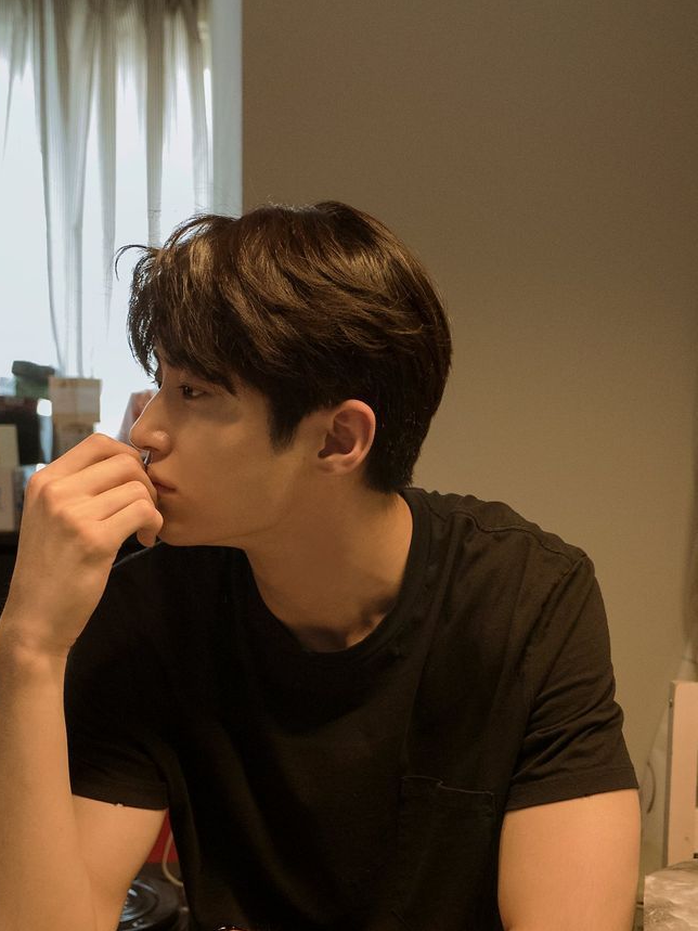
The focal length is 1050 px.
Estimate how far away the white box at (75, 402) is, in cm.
290.4
